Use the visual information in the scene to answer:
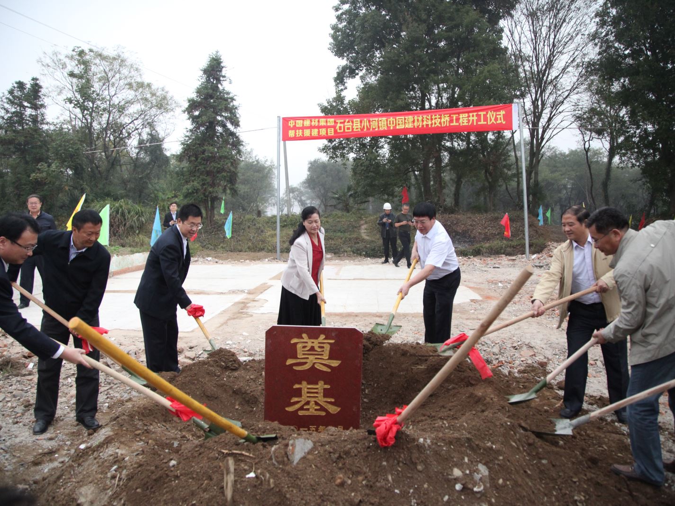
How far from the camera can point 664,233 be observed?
2.42 metres

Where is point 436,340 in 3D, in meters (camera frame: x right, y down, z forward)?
(0.95, 0.84, 4.34)

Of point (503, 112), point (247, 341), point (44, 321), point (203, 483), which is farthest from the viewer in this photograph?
point (503, 112)

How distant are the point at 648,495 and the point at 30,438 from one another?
3837mm

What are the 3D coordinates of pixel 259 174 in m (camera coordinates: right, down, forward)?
(-7.25, -7.32, 42.54)

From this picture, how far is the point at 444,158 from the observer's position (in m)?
20.6

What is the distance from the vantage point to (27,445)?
310cm

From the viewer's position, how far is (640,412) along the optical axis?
94.9 inches

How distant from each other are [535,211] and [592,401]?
20.9 meters

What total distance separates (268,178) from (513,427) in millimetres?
45060

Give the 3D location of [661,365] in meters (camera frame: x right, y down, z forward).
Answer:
(1.72, 0.60, 2.39)

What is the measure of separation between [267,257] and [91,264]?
12212 millimetres

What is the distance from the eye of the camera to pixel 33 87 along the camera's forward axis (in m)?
21.3

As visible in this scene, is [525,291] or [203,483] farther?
[525,291]

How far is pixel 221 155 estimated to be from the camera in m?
19.0

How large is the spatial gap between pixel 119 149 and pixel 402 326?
2134 cm

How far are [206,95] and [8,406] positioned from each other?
57.5ft

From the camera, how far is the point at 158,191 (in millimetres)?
24038

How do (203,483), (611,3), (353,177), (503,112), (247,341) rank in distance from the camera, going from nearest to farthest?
(203,483) < (247,341) < (503,112) < (611,3) < (353,177)

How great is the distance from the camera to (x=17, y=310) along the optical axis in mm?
2505

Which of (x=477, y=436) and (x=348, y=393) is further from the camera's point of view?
(x=348, y=393)

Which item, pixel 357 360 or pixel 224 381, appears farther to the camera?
pixel 224 381

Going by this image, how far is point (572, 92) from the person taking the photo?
2198cm
